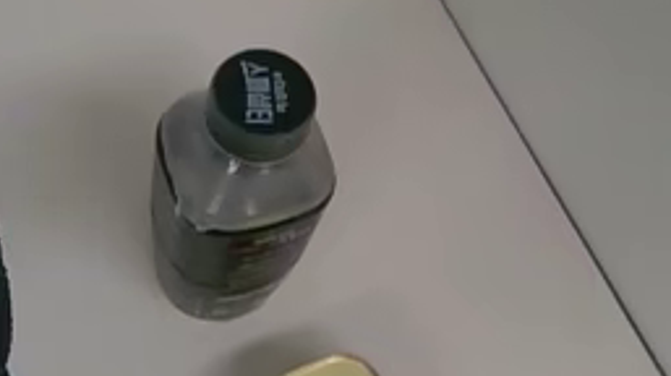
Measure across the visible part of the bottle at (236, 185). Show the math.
Physical size ≈ 7.4 cm
Opposite edges: (152, 185), (332, 185)
Size in the image = 332 − 152 = 180 px
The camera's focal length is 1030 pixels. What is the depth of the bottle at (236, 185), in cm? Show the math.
Depth = focal length × physical size ÷ size in the image = 1030 × 7.4 ÷ 180 = 42.3 cm
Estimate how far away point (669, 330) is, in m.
0.55
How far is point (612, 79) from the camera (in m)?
0.53
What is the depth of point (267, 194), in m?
0.40
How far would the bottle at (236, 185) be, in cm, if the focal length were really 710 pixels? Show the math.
Depth = focal length × physical size ÷ size in the image = 710 × 7.4 ÷ 180 = 29.2 cm
